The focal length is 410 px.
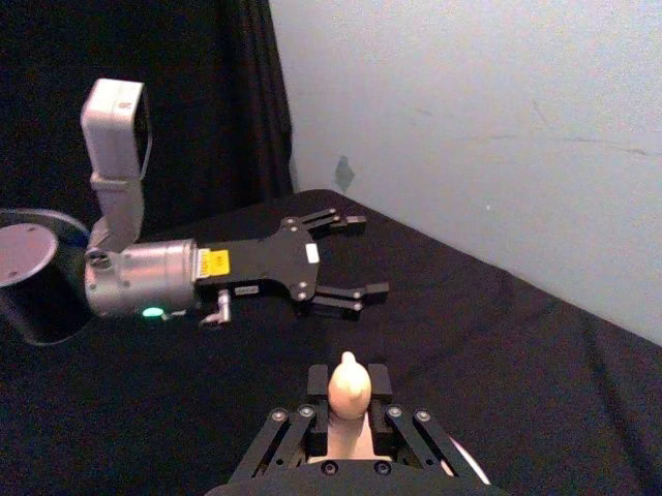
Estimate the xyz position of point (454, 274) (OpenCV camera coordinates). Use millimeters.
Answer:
(161, 33, 519)

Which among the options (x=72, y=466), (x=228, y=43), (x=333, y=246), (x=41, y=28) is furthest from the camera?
(x=228, y=43)

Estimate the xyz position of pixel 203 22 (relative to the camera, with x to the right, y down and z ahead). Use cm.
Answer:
(-24.7, -44.6, 79.4)

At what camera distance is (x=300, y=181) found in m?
0.96

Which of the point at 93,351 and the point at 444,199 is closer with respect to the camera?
the point at 93,351

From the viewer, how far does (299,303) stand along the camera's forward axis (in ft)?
0.99

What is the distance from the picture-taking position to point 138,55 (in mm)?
756

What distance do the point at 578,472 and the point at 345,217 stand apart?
25.9 centimetres

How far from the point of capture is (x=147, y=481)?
30.3 centimetres

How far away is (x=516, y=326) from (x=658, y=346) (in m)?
0.12

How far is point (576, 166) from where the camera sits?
0.41 metres

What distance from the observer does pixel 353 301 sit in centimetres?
30.7

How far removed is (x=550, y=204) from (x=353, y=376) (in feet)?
1.28

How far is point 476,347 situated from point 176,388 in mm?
294

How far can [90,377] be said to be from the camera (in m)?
0.41

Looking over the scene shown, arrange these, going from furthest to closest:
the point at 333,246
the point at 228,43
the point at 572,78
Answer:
the point at 228,43, the point at 333,246, the point at 572,78

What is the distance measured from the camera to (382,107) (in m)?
0.63

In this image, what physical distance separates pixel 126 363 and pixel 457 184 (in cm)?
45.5

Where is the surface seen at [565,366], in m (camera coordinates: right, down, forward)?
(0.216, 0.108, 0.369)

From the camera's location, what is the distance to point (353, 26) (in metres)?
0.62

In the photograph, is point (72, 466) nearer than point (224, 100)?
Yes

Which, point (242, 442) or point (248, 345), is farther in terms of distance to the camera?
point (248, 345)

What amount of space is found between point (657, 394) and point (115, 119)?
442mm
